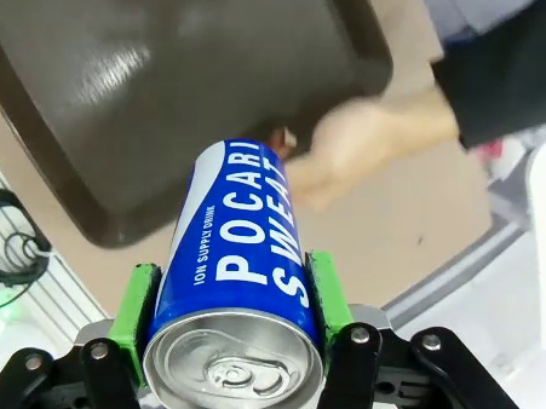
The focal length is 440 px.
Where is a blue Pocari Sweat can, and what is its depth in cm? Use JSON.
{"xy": [233, 355], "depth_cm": 10.8}
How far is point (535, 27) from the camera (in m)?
0.270
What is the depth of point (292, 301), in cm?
11.2
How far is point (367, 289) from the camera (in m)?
0.661
